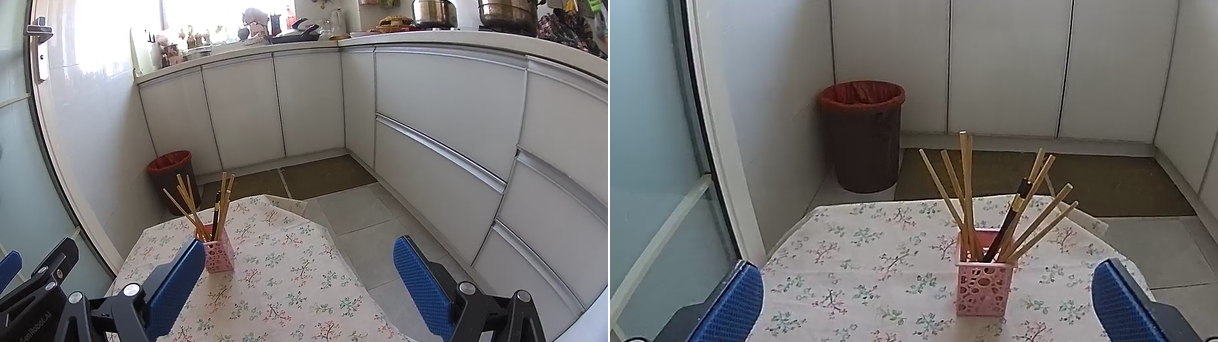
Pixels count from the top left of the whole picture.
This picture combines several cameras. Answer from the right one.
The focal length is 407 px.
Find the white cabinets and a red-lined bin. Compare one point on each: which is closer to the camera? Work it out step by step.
White cabinets: at (1009, 44), depth ≈ 128.6 cm
Red-lined bin: at (863, 134), depth ≈ 116.0 cm
Compare the depths: 116.0 < 128.6
Answer: red-lined bin
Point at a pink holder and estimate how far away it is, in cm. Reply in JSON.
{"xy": [983, 286], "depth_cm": 49.7}
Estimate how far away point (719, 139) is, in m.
0.493
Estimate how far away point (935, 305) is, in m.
0.539
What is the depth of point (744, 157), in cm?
78.8
